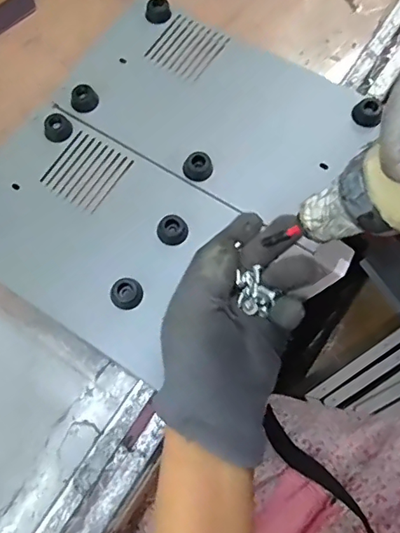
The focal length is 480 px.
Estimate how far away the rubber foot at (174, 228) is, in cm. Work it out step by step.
Endpoints: (156, 230), (188, 230)
Physical size ≈ 2.6 cm
Size in pixels = 188 - 156 = 32 px
Depth = focal length × physical size / size in pixels = 480 × 2.6 / 32 = 39.0 cm
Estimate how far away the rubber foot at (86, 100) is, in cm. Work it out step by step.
Endpoints: (84, 84), (84, 113)
Physical size ≈ 2.6 cm
Size in pixels = 113 - 84 = 29 px
Depth = focal length × physical size / size in pixels = 480 × 2.6 / 29 = 43.0 cm
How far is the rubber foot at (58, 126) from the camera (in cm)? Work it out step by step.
Endpoints: (58, 113), (58, 143)
Physical size ≈ 2.7 cm
Size in pixels = 143 - 113 = 30 px
Depth = focal length × physical size / size in pixels = 480 × 2.7 / 30 = 43.2 cm
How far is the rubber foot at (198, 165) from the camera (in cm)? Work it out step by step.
Endpoints: (197, 151), (197, 182)
Physical size ≈ 2.6 cm
Size in pixels = 182 - 151 = 31 px
Depth = focal length × physical size / size in pixels = 480 × 2.6 / 31 = 40.3 cm
